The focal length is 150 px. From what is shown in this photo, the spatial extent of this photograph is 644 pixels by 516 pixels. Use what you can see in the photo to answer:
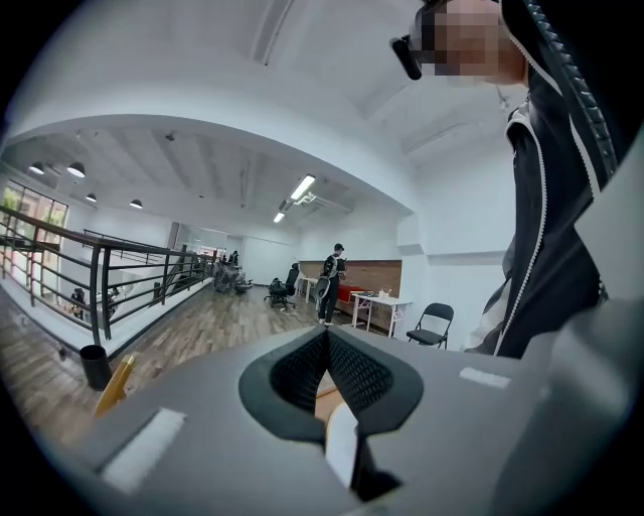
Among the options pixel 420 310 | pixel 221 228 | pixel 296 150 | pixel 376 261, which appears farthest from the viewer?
pixel 221 228

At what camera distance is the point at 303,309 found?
12.075 ft

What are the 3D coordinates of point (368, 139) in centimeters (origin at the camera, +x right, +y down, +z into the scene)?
(61.4, -153.9, 173.2)

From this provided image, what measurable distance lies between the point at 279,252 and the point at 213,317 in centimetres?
342.2

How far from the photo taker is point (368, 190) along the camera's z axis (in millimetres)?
1742

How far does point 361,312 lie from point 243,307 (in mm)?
2584

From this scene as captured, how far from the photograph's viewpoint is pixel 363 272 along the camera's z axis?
3323 millimetres

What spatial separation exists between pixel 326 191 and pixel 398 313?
127.35 inches

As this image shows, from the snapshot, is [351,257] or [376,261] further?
[351,257]

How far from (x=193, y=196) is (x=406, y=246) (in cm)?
678.0

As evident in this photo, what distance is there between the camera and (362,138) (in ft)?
5.492

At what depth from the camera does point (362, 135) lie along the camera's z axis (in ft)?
5.521

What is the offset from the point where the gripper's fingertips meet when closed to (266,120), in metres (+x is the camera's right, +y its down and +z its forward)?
(-0.538, -1.279, 0.975)

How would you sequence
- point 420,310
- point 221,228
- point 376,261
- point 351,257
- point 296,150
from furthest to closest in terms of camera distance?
point 221,228 > point 351,257 > point 376,261 > point 420,310 > point 296,150

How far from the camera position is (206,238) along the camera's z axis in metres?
4.927

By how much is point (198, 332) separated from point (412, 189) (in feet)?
12.195

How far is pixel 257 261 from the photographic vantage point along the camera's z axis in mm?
4984

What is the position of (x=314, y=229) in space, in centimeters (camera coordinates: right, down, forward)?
(-33.7, -87.6, 555.2)

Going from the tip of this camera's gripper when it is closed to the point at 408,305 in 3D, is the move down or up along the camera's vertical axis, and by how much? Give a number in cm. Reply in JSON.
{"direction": "down", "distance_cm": 77.1}

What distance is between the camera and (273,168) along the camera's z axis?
332.5 cm

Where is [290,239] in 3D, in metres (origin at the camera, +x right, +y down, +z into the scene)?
(-1.229, -0.501, 5.503)

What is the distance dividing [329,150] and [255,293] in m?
4.599

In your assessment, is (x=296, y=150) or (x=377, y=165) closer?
(x=296, y=150)

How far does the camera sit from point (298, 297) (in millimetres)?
5033

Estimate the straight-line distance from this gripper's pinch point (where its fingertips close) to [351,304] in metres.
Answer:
3.574

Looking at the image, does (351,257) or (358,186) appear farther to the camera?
(351,257)

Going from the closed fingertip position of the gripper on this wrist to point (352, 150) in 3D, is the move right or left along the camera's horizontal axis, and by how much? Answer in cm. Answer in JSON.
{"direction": "right", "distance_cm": 33.2}
